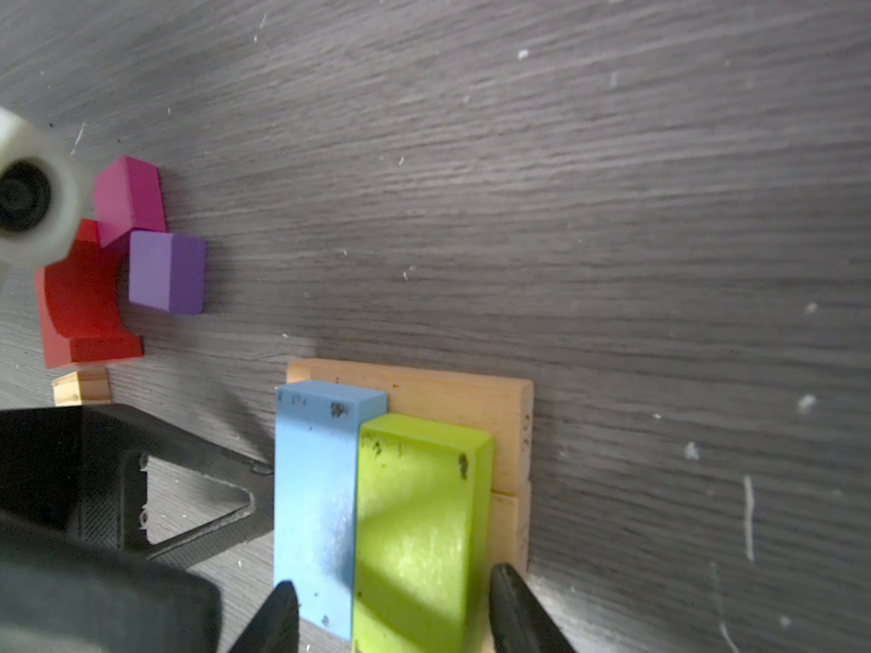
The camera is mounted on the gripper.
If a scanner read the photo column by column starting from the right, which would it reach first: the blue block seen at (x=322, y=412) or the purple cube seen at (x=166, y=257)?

The blue block.

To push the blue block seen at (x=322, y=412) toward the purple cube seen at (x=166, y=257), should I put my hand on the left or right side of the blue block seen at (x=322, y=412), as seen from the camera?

Right.

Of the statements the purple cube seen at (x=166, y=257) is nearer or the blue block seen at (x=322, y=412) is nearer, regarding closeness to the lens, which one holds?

The blue block is nearer.

